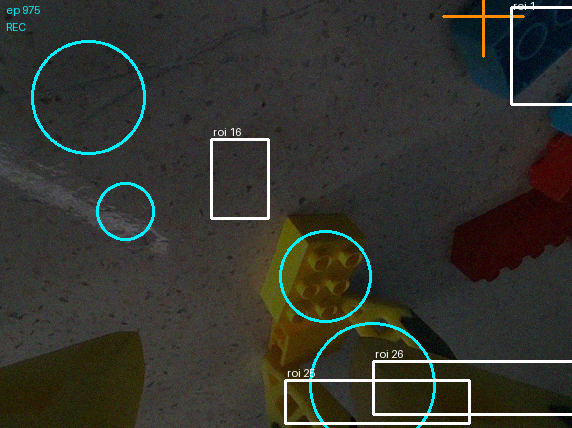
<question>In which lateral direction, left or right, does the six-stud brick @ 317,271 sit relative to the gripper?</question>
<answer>right</answer>
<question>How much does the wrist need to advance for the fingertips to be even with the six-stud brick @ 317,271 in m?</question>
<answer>0.086 meters</answer>
